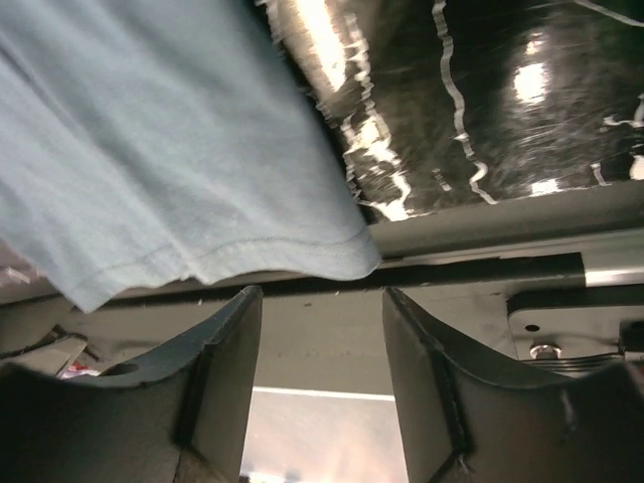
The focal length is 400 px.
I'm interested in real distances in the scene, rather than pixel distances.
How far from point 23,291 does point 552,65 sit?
0.421 meters

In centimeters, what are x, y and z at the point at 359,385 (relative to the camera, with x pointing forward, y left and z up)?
(29.6, -2.5, -10.5)

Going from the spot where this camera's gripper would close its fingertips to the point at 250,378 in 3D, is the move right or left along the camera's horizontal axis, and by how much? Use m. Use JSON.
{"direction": "left", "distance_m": 0.023}

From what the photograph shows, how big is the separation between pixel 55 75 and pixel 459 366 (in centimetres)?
18.1

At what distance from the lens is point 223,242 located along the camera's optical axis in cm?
19.2

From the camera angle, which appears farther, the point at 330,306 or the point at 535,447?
the point at 330,306

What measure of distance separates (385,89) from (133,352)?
0.361 m

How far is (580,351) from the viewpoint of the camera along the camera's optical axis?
186 mm

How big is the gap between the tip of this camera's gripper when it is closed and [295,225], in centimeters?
3.7

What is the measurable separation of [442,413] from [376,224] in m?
0.110

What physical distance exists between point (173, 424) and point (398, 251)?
14.2cm

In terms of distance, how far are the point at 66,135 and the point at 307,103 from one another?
0.394 ft

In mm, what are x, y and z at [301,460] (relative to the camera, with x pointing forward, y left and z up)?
(508, 32, -278)

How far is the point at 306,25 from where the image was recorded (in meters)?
0.122

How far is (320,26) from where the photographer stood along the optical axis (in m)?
0.121

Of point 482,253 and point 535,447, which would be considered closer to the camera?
point 535,447

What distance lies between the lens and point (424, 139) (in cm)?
13.9

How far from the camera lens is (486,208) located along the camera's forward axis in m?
0.156

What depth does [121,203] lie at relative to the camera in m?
0.205

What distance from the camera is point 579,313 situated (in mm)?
169

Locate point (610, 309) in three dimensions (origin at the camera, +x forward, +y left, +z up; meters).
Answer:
(0.162, -0.118, -0.026)

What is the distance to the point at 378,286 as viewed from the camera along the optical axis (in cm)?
20.6

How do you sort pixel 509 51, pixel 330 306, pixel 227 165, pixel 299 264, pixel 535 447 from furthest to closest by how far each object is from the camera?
pixel 330 306 → pixel 299 264 → pixel 227 165 → pixel 509 51 → pixel 535 447

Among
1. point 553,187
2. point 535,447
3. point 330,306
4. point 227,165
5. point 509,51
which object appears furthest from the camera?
point 330,306

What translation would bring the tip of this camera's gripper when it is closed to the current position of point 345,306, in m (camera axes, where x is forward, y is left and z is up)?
(0.076, -0.013, -0.015)

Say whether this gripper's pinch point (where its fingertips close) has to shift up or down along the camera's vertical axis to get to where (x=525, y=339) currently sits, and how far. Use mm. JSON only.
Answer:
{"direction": "down", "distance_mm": 27}

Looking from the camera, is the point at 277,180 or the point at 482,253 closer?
the point at 277,180
